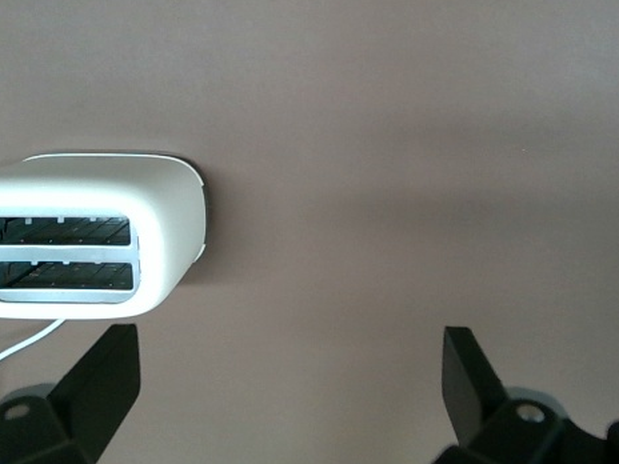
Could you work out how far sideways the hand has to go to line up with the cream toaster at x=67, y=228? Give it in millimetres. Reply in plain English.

About 243 mm to the left.

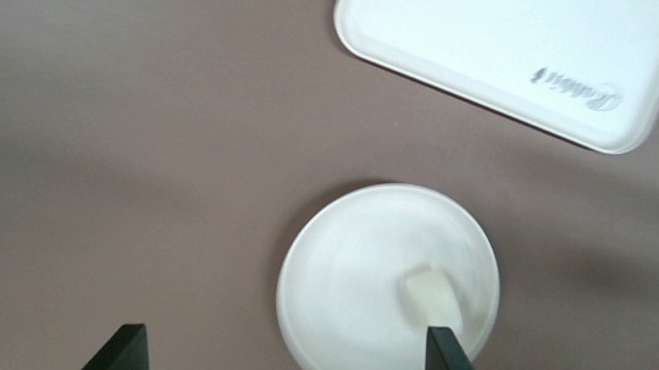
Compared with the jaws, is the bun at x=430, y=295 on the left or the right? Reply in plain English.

I'd say right.

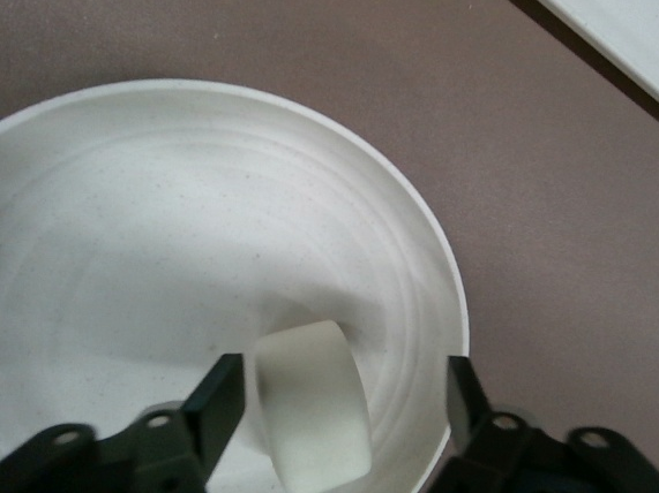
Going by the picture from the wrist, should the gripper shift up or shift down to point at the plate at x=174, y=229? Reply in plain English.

Shift up.

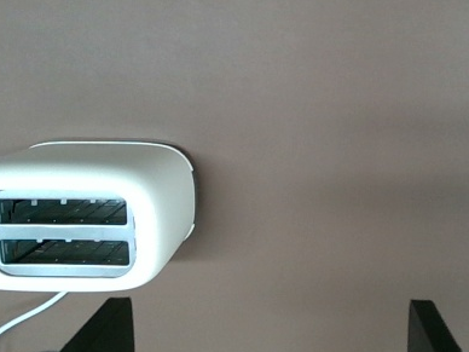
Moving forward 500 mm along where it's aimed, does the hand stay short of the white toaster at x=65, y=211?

No.

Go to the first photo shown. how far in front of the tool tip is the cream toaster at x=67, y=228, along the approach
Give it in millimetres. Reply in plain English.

Something like 342 mm.

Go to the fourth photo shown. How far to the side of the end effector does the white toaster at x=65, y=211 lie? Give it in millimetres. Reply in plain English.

About 245 mm to the left.

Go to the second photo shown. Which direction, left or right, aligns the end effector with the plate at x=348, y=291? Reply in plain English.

Should be right.

